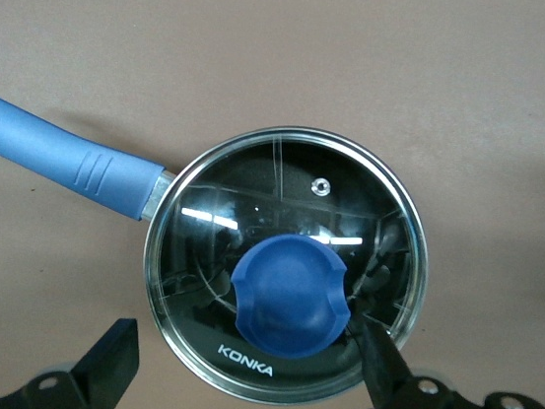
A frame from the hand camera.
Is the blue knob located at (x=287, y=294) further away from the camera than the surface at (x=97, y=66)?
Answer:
no
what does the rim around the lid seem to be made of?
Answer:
it looks like shiny silver metal, probably stainless steel.
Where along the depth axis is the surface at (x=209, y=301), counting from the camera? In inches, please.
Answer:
9.1
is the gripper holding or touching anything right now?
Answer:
one finger overlaps the edge of the pan's lid and may be touching it, but nothing looks gripped between the fingers.
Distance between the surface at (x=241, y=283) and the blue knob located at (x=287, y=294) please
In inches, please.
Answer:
0.9
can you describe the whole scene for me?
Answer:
a pan with a blue handle sits on a plain tan surface, covered by a see-through lid with a blue knob and the word konka on it. the handle points off to the upper left, and two black gripper fingers poke in from the bottom of the view.
